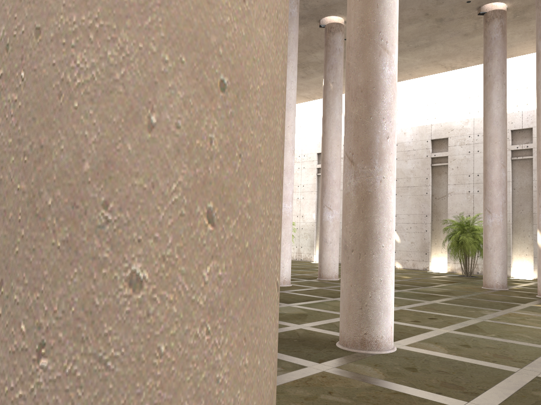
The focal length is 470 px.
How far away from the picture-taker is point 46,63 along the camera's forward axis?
0.82 meters

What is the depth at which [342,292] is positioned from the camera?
702cm

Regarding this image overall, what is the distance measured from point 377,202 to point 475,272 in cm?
1990

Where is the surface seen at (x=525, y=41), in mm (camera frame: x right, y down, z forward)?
(11160, -7043, 20512)

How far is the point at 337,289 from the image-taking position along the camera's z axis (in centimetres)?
1493

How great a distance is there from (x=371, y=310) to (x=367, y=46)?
3.90 meters

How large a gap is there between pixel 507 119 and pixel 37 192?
26.4 m

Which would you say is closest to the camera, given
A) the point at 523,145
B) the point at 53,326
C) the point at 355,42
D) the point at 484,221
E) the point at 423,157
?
the point at 53,326

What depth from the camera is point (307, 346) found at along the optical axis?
6.94 m

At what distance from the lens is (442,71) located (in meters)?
24.4

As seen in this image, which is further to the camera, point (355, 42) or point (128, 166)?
point (355, 42)

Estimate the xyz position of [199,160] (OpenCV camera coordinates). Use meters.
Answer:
(-0.13, -0.08, 0.88)

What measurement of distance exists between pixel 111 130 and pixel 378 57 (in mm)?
6740

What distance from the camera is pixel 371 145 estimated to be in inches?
271

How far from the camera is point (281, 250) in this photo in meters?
15.3

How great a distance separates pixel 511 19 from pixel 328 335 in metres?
16.7

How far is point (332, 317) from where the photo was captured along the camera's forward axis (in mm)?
9518

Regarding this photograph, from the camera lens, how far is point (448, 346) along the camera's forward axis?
285 inches

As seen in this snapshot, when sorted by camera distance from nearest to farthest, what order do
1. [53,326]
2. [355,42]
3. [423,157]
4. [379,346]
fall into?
[53,326]
[379,346]
[355,42]
[423,157]

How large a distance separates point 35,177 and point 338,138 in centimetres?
1820

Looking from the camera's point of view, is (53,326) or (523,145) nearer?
(53,326)

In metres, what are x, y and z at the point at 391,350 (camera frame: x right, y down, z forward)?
(1.74, 2.14, 6.75)

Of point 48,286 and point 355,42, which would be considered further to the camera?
point 355,42
